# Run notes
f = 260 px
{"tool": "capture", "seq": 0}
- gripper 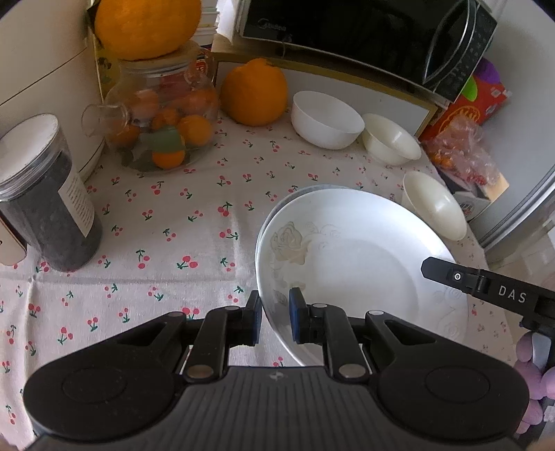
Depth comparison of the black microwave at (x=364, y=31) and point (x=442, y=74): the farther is point (x=442, y=74).
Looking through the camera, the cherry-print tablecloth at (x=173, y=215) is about 23.2 cm away.
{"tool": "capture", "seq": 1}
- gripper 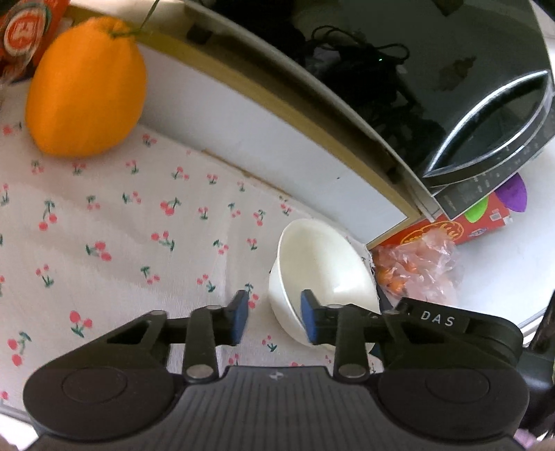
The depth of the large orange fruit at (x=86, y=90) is 9.5 cm.
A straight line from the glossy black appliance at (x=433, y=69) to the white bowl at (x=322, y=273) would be 20.1 cm long.
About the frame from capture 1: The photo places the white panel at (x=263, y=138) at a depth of 24.4 cm.
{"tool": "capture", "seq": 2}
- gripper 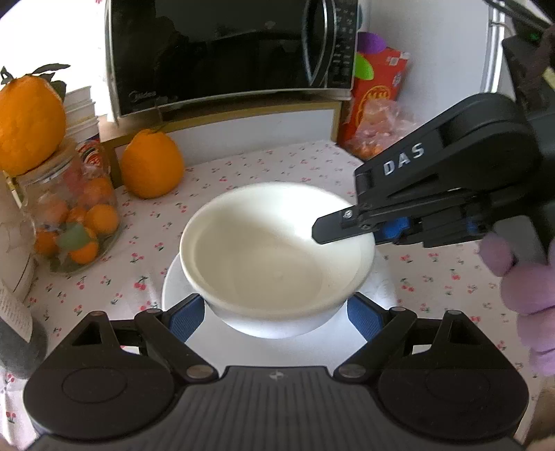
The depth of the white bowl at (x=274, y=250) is 18.7 cm.
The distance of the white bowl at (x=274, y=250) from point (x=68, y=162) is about 23.0 cm.
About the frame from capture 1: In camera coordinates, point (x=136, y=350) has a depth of 6.3 cm.
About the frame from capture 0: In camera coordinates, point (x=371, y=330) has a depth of 8.6 cm.
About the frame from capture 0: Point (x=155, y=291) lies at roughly 19.1 cm from the camera.
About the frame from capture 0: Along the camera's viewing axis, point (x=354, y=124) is 35.2 cm out.
